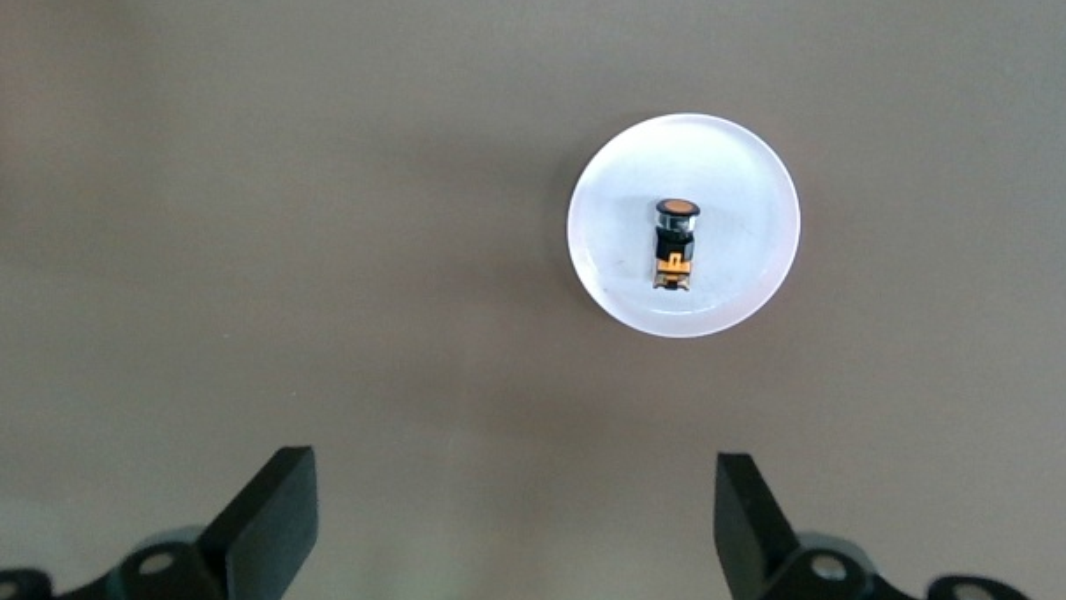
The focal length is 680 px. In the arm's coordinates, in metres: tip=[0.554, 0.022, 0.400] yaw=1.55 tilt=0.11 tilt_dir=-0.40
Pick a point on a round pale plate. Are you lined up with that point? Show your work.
Round pale plate: at (709, 160)
Spot straight below the gripper: (569, 186)
Offset right in the image: about 0.112 m
Offset up in the image: about 0.021 m
Image right, in the arm's axes = (cos(yaw), sin(yaw)) = (cos(1.55), sin(1.55)) = (0.021, 1.000)
Image up, in the arm's axes = (-sin(yaw), cos(yaw)) = (-1.000, 0.021)
Move = offset right * image right + offset up * image up = 0.112 * (0.021, 1.000) + 0.021 * (-1.000, 0.021) = (-0.019, 0.112) m
New position = tip + move = (0.554, 0.022) + (-0.019, 0.112) = (0.535, 0.134) m
Length of the move = sqrt((-0.019)^2 + 0.112^2) = 0.114 m
Lined up (within 0.02 m)? 0.114 >= 0.02, so no
